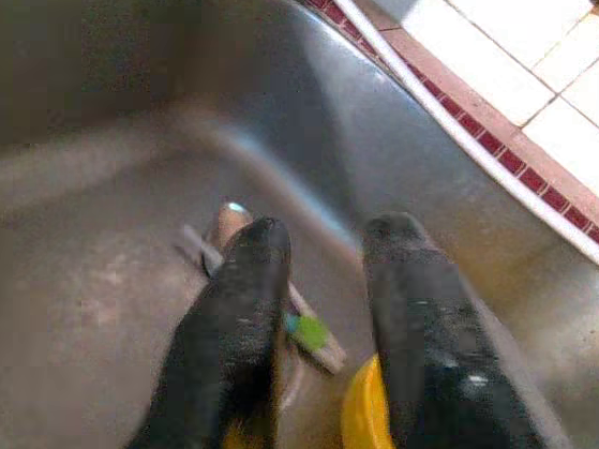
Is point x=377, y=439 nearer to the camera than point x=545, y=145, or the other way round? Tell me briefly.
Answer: Of point x=545, y=145 and point x=377, y=439, nearest the camera position is point x=377, y=439.
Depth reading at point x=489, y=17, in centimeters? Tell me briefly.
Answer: From where the picture was taken, point x=489, y=17 is about 33.7 cm away.
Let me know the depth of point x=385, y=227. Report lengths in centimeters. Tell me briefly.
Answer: Point x=385, y=227 sits 8.7 cm from the camera.
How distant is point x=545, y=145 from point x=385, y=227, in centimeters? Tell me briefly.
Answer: As the crow flies, point x=385, y=227 to point x=545, y=145 is 33.3 cm.
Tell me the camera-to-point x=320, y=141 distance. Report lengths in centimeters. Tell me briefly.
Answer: From where the picture was taken, point x=320, y=141 is about 35.3 cm away.
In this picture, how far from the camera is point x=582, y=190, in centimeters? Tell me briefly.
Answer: Point x=582, y=190 is at a depth of 34.3 cm.
